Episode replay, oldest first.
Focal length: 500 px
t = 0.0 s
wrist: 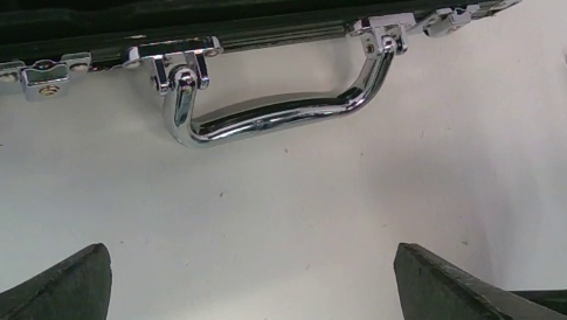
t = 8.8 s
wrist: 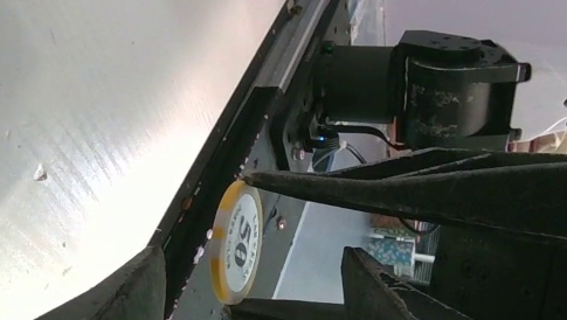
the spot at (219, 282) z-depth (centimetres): 14.3
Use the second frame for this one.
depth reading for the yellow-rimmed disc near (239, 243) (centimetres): 15.4
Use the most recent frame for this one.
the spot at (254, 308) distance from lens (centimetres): 15.4
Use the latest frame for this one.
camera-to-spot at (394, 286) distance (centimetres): 10.6
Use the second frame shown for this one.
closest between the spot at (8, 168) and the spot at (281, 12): spot at (8, 168)
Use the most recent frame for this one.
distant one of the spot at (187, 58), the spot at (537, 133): spot at (537, 133)
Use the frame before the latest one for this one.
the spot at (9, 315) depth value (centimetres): 8.7
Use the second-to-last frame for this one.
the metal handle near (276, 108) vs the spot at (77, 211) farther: metal handle near (276, 108)
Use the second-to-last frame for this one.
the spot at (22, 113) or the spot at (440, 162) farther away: spot at (440, 162)
